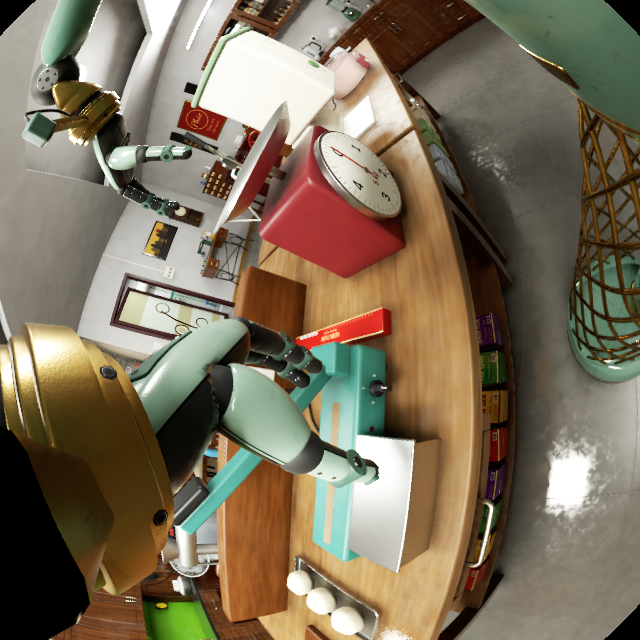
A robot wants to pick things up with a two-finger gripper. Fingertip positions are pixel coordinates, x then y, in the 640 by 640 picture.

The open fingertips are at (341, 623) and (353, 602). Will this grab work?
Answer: Yes

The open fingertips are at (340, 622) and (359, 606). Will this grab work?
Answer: Yes

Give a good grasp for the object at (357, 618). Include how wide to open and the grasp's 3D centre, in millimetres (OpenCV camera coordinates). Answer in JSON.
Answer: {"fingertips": [[342, 603], [362, 634]], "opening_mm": 75, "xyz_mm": [53, 498, 215]}

